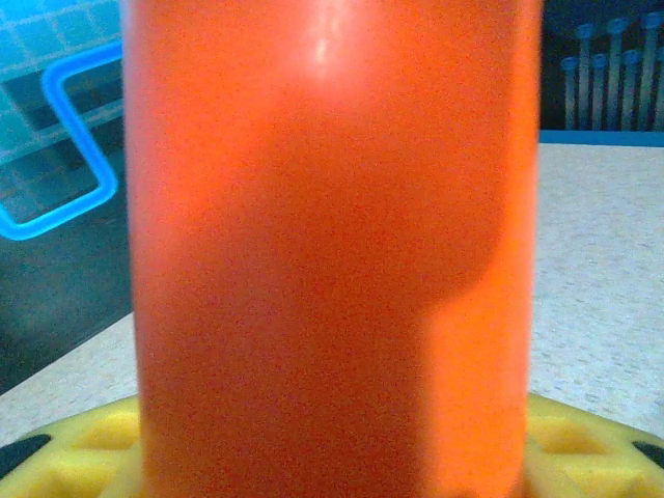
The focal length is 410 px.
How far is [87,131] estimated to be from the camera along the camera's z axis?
1.518 ft

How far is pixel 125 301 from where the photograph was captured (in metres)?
0.526

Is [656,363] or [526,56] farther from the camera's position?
[656,363]

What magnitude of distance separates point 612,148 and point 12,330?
755mm

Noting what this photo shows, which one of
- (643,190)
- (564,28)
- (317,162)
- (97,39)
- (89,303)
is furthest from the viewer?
(564,28)

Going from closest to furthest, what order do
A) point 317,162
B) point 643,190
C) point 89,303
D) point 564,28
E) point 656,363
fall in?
point 317,162, point 656,363, point 643,190, point 89,303, point 564,28

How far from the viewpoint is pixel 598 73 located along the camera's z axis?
1.760ft

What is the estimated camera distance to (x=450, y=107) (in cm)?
4.2

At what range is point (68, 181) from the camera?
0.462 meters

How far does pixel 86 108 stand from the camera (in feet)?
1.500

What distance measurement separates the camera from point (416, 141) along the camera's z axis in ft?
0.139

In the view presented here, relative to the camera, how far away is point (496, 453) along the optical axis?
4.9cm

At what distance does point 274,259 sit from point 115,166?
523 millimetres

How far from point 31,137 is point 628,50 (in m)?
0.711

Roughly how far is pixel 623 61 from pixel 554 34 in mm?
95

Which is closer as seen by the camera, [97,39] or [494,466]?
[494,466]

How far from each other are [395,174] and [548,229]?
425 mm

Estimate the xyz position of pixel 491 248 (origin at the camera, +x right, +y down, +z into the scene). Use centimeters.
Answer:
(1.8, 0.0, 4.6)

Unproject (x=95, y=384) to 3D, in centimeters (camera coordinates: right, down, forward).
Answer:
(-25.0, 14.4, 42.4)

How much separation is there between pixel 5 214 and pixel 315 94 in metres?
0.527

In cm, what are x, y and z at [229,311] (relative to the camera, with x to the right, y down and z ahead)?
(-1.1, 0.7, 4.5)

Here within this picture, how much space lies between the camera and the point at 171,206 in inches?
1.82

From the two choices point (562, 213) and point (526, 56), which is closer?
point (526, 56)
